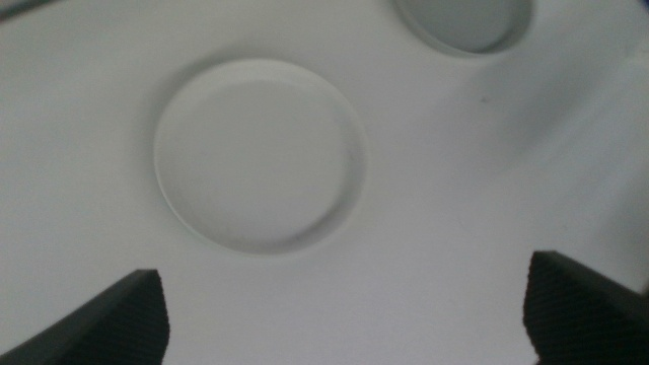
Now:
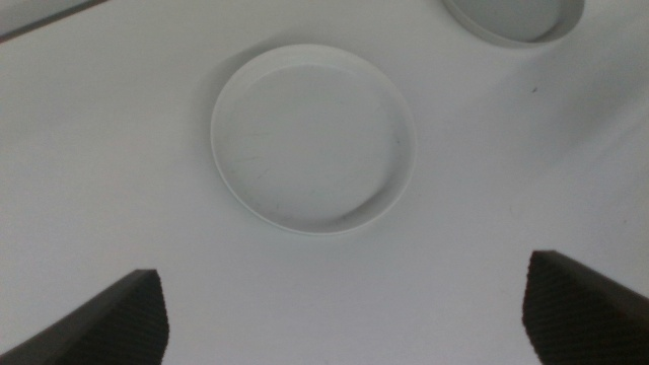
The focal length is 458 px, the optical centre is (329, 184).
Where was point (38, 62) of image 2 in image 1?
out of view
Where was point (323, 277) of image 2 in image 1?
[277, 300]
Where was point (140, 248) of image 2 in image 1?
[82, 281]
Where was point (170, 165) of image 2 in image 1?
[112, 190]
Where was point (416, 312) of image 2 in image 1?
[370, 330]
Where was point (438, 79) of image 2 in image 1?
[390, 91]
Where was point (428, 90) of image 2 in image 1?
[380, 102]
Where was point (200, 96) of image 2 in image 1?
[143, 114]
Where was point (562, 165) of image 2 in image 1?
[510, 176]
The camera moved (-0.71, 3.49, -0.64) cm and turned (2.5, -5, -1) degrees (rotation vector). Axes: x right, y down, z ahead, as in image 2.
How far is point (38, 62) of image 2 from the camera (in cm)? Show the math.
Match in image 1: out of view, so can't triangulate
Depth ~ 40.4 cm
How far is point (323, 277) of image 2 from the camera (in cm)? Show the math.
Match in image 1: (277, 300)
Lens distortion: small
Without the rotation = (277, 300) rotated by (-2.5, 5, 1) degrees = (315, 320)
Disparity in y = 320 - 277 = 43 px
Pixels from centre = 320 - 184 = 136 px
Depth = (focal length * move down - pixels from centre * move ahead) / disparity = (458 * 3.49 - 136 * (-0.64)) / 43 = (1598.42 - (-87.04)) / 43 = 1685.46 / 43 = 39.2 cm
